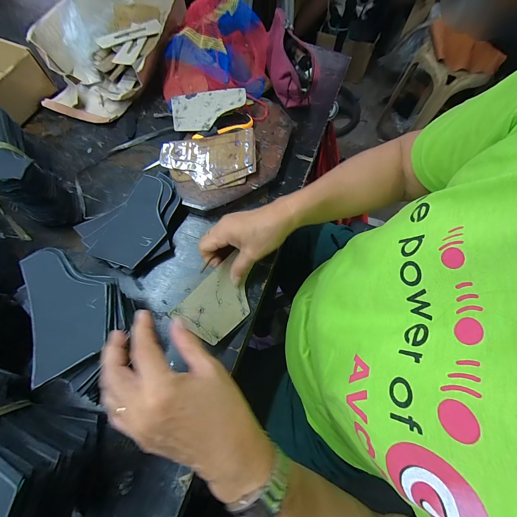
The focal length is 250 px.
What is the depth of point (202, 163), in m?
0.392
